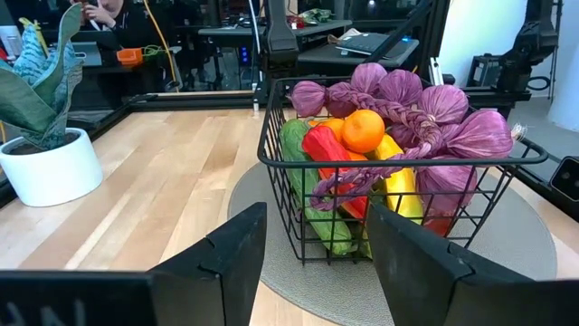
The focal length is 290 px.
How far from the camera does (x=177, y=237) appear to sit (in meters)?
0.324

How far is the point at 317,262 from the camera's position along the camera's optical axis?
0.293 metres

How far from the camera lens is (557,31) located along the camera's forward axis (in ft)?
2.146

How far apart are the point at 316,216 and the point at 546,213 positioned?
1.003ft

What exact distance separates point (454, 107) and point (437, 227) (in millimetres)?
114

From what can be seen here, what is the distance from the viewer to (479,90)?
0.764 metres

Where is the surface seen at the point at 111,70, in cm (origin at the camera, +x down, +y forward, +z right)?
(-57.4, 174.4, -108.4)

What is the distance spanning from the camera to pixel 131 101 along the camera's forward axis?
2.446 feet

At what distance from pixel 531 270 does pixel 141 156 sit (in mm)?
557

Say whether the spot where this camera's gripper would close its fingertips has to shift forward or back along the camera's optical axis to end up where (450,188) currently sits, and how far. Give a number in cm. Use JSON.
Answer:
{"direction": "forward", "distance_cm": 12.1}

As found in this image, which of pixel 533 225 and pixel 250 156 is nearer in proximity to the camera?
pixel 533 225

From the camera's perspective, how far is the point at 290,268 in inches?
11.25

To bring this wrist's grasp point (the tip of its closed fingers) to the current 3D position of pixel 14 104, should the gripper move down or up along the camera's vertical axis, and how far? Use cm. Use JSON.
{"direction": "up", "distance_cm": 8.7}

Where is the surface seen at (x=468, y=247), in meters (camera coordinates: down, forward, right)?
(0.087, 0.307, 0.186)

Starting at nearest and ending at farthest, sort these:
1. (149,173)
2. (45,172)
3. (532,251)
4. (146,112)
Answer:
(532,251) < (45,172) < (149,173) < (146,112)

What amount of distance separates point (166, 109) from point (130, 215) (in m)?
0.440

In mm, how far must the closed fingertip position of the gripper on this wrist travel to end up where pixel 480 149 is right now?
187

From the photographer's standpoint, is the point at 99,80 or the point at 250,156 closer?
the point at 250,156

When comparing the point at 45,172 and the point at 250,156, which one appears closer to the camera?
the point at 45,172

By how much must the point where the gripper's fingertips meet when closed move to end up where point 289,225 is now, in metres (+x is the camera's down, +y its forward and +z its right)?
(0.047, 0.214, -0.012)

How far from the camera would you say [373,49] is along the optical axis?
0.862 meters

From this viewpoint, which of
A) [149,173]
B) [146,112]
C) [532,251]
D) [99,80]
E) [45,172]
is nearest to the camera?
[532,251]

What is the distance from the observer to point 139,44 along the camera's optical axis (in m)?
2.051

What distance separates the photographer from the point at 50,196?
37.6 cm

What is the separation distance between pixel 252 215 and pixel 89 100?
8.841ft

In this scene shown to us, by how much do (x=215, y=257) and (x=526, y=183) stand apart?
51.6cm

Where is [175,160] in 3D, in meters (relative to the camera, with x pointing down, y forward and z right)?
(-0.009, 0.488, -0.194)
